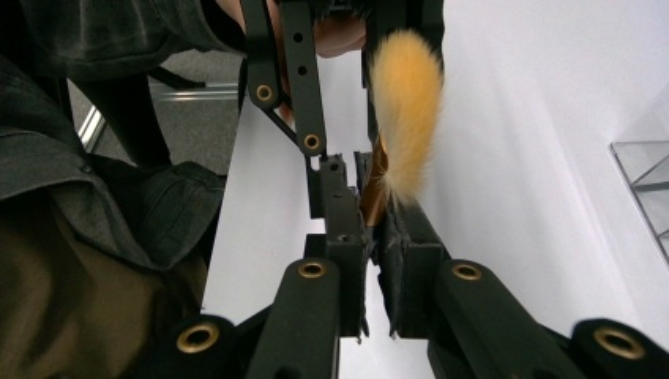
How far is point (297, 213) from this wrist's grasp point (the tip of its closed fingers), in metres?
0.157

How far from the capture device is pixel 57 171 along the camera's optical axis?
247 mm

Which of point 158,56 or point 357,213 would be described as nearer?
point 357,213

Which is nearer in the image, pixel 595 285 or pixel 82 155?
pixel 595 285

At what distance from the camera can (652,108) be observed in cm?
29.2

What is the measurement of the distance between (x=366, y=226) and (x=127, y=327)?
0.954 feet

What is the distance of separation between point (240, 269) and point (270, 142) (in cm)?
11.4

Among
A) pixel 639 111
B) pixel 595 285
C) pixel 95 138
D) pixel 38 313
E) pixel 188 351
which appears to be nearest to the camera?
pixel 188 351

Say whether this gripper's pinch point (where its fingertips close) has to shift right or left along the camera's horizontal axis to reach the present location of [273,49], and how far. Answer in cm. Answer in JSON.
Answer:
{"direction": "left", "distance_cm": 3.0}

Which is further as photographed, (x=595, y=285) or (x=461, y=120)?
(x=461, y=120)

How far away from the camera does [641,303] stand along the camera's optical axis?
21.3 centimetres

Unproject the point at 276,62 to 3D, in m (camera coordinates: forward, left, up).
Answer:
(0.124, 0.021, 0.046)

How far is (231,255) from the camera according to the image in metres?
0.250

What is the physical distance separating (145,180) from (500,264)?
355mm

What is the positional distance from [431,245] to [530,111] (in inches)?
11.23

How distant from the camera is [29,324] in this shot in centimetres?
25.5

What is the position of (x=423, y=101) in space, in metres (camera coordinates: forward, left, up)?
(0.084, -0.022, 0.022)

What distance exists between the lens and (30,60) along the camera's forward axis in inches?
11.81

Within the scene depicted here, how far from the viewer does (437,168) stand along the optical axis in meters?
0.277

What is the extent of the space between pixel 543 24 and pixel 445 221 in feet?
0.874

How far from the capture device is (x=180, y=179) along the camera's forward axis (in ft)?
1.200

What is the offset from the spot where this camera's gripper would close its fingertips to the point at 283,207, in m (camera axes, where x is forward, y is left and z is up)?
(0.156, 0.049, -0.008)

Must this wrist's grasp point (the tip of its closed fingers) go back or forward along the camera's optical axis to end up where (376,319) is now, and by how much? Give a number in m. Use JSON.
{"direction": "forward", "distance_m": 0.108}

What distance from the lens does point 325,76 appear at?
340 millimetres

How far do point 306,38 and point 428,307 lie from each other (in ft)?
0.315

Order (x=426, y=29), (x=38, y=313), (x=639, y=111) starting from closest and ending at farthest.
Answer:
1. (x=426, y=29)
2. (x=38, y=313)
3. (x=639, y=111)

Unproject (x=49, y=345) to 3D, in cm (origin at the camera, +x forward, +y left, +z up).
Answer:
(25.7, 21.4, -11.7)
